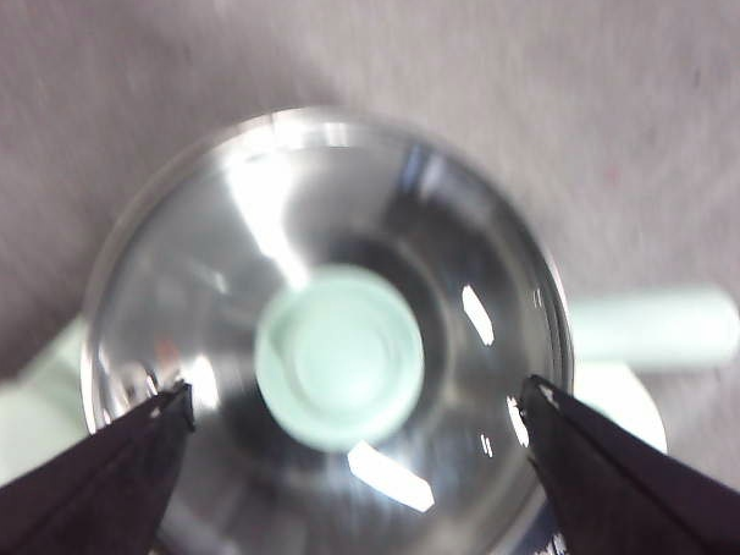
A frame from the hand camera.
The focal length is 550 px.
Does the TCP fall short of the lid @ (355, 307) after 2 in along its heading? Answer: no
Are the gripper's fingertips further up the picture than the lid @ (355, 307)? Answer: no
